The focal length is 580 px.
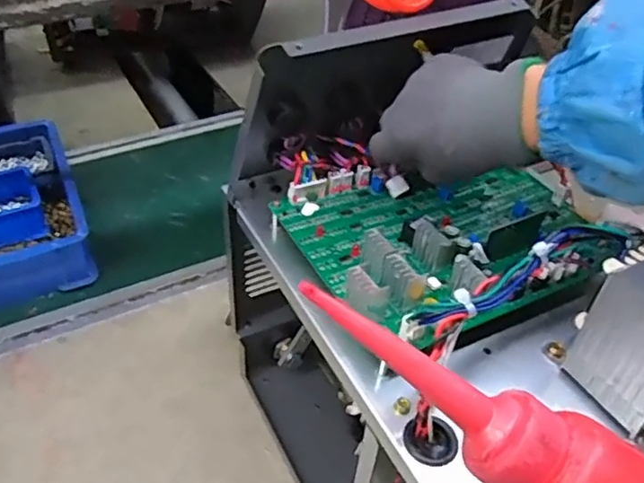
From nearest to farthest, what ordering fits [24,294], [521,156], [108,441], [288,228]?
[521,156] < [288,228] < [108,441] < [24,294]

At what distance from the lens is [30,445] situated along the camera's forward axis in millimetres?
562

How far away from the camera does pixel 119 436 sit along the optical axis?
58.0cm

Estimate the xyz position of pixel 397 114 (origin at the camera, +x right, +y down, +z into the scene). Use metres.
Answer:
(0.051, -0.086, 0.399)

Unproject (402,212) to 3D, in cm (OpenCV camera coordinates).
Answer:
(6.1, -2.2, 44.3)

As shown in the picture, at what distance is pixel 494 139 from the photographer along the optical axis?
379mm

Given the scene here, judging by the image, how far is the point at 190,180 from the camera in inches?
35.48

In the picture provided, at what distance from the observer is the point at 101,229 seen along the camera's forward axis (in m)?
0.811

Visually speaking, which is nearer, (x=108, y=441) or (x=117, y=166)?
(x=108, y=441)

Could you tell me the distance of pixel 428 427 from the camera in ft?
1.061

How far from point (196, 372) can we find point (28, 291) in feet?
0.811

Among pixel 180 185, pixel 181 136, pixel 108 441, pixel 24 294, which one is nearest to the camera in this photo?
pixel 108 441

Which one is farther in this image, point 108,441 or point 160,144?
point 160,144

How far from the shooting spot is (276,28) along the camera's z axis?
4.344ft

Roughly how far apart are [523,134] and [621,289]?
114 mm

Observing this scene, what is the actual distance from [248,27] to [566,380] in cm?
113.8

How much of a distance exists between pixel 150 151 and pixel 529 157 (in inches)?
28.30

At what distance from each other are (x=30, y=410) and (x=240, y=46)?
38.41 inches

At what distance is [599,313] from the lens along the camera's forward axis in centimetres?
32.5

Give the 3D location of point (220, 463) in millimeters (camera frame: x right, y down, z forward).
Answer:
(-100, 218, 567)

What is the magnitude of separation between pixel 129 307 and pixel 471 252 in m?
0.475

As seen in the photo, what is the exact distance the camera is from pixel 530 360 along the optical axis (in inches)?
14.75

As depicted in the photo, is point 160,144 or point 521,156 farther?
point 160,144
